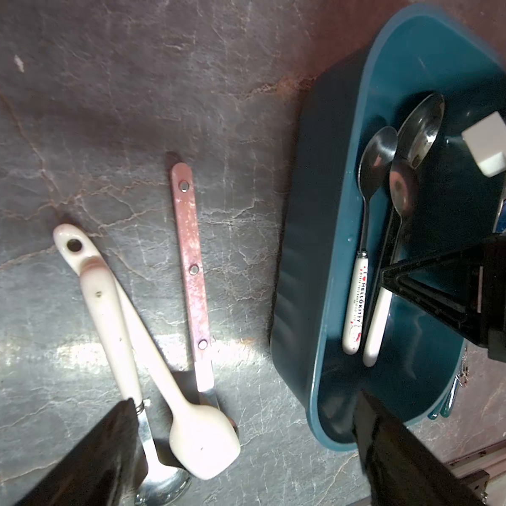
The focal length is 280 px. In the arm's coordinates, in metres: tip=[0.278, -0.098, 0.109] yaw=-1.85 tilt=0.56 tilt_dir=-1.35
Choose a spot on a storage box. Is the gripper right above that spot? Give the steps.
Storage box: at (305, 246)
Where the gripper would land: (173, 307)
Error right in the picture ~ 0.072 m
Error up in the picture ~ 0.035 m
Picture right, in the arm's axes = (cos(yaw), sin(yaw)) = (cos(-1.85), sin(-1.85)) = (-0.276, -0.961)
Picture up, in the arm's axes = (-sin(yaw), cos(yaw)) = (0.961, -0.276)
Move = error right * picture right + error up * picture up = 0.072 * (-0.276, -0.961) + 0.035 * (0.961, -0.276) = (0.014, -0.079) m
Target = tip + move = (0.278, -0.098) + (0.014, -0.079) = (0.292, -0.177) m
Distance to move = sqrt(0.014**2 + (-0.079)**2) = 0.080 m
Lined up (within 0.02 m)? 0.080 >= 0.02, so no
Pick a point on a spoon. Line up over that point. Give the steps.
Spoon: at (402, 188)
Where the gripper would land: (173, 307)
Error right in the picture ~ 0.188 m
Error up in the picture ~ 0.065 m
Picture right, in the arm's axes = (cos(yaw), sin(yaw)) = (cos(-1.85), sin(-1.85)) = (-0.276, -0.961)
Picture up, in the arm's axes = (-sin(yaw), cos(yaw)) = (0.961, -0.276)
Move = error right * picture right + error up * picture up = 0.188 * (-0.276, -0.961) + 0.065 * (0.961, -0.276) = (0.011, -0.199) m
Target = tip + move = (0.278, -0.098) + (0.011, -0.199) = (0.289, -0.297) m
Distance to move = sqrt(0.011**2 + (-0.199)**2) = 0.199 m
Lined up before the move (within 0.02 m)? 0.199 >= 0.02, so no
